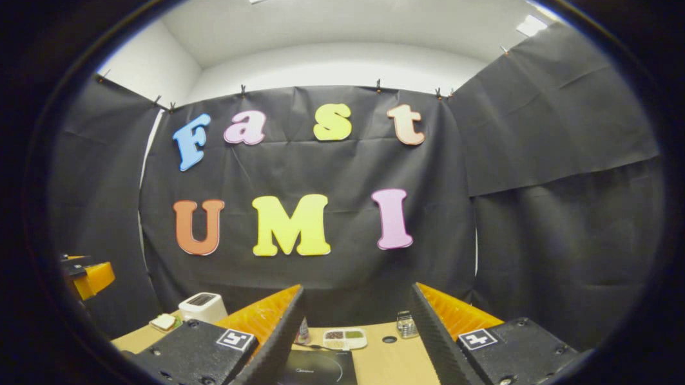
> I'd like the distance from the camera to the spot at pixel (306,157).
Measured from the camera, the spot at pixel (306,157) is 0.994 m away.
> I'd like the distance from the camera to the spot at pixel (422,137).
Measured from the camera, the spot at pixel (422,137) is 1.011 m away.
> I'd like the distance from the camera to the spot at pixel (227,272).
Measured from the camera, the spot at pixel (227,272) is 0.824 m away.
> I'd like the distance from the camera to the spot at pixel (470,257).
Measured from the camera, the spot at pixel (470,257) is 0.828 m away.
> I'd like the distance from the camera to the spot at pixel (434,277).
Measured from the camera, the spot at pixel (434,277) is 0.831 m away.
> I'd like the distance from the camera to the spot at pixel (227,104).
Measured from the camera, the spot at pixel (227,104) is 0.992 m away.
